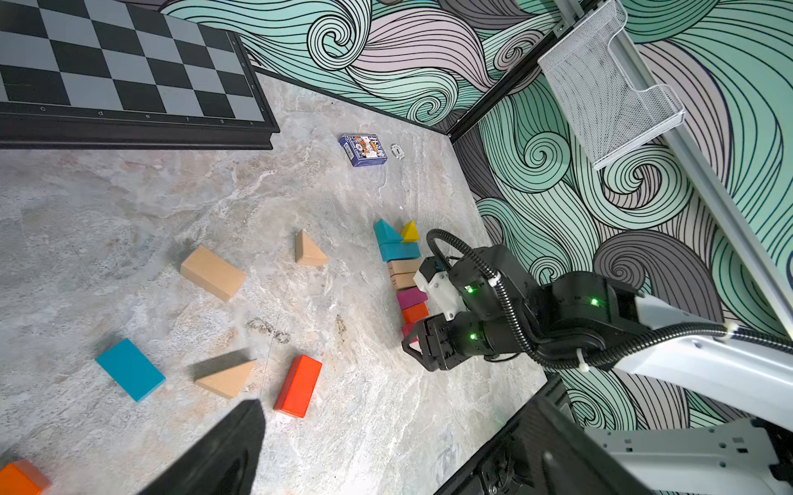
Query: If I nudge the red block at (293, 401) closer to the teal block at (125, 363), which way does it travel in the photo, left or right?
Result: left
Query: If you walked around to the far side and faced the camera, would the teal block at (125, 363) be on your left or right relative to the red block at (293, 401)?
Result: right
